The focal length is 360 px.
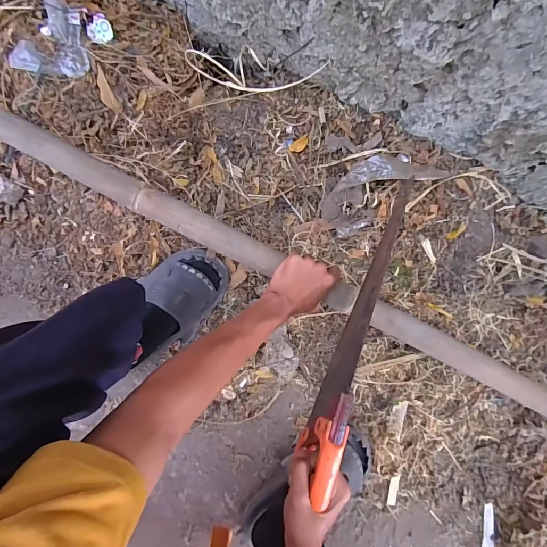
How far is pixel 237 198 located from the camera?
2.315 feet

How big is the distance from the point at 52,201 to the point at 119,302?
0.346m

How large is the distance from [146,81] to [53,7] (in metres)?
0.196

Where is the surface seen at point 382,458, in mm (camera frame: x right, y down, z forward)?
(229, 387, 782)

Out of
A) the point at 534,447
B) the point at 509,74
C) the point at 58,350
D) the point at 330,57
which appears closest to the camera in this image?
the point at 58,350

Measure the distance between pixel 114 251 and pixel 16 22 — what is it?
1.464 ft

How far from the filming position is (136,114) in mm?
651

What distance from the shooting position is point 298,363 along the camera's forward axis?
76.5 centimetres

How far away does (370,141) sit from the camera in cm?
67.4

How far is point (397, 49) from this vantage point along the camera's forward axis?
1.646ft

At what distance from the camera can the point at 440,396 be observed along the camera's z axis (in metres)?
0.755

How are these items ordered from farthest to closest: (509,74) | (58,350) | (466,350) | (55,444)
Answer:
(466,350) → (509,74) → (58,350) → (55,444)

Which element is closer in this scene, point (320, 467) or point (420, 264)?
point (320, 467)

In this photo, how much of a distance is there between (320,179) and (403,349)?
0.379 metres

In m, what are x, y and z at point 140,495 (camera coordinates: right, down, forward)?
(-0.097, 0.161, 0.270)

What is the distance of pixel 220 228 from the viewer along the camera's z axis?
1.946 feet

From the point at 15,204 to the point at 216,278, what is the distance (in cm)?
41.5

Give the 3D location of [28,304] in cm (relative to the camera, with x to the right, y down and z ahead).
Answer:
(-48.6, 6.1, 70.9)

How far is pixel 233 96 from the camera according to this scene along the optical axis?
0.704m

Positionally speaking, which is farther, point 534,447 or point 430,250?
point 534,447

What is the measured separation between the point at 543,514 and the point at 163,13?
4.301 feet

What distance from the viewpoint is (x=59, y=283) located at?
70.9cm

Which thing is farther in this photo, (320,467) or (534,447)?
(534,447)
